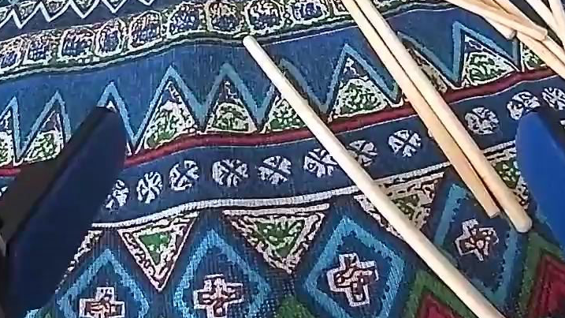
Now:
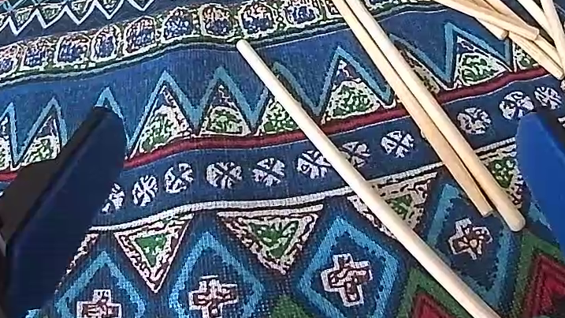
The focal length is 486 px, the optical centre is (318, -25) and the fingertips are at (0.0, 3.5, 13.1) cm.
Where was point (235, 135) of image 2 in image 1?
[241, 132]
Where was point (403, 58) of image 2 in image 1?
[411, 56]
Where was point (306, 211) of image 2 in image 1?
[313, 209]
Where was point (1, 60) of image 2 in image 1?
[4, 53]
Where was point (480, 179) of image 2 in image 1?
[487, 179]
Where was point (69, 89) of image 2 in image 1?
[73, 84]
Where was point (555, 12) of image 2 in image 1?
[562, 12]
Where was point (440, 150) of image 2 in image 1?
[447, 149]
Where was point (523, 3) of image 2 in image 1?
[531, 3]
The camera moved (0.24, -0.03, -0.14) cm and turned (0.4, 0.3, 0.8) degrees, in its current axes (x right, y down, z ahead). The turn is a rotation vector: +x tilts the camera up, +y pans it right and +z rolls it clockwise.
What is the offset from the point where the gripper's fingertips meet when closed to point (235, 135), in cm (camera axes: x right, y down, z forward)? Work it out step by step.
Same point in image 1: (241, 132)
Lens distortion: small
Without the rotation = (241, 132) rotated by (-0.4, -0.3, -0.8) degrees = (240, 137)
Shift in x = 240 - 235 = 5 px, too small to triangulate
Depth: about 16.2 cm
Right of the camera: about -2.9 cm
Down from the camera: about 5.6 cm
From the fingertips = (right, down, depth) - fingertips = (-2.9, 5.6, 16.2) - (0.0, 3.5, 13.1) = (-2.9, 2.1, 3.1) cm
Is that point where the fingertips would close? no
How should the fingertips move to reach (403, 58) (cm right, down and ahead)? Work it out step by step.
Same point in image 1: (411, 56)
Lens distortion: small
Without the rotation = (411, 56) rotated by (-0.4, -0.3, -0.8) degrees = (410, 58)
Shift in x = 410 - 403 = 7 px, too small to triangulate
Depth: about 17.8 cm
Right of the camera = (x - centre x) * depth / focal length = (403 - 318) * 17.8 / 486 = 3.1 cm
Down from the camera = (y - centre y) * depth / focal length = (58 - (-25)) * 17.8 / 486 = 3.0 cm
From the fingertips = (right, down, depth) - fingertips = (3.1, 3.0, 17.8) - (0.0, 3.5, 13.1) = (3.1, -0.5, 4.7) cm
Is that point where the fingertips would close? no
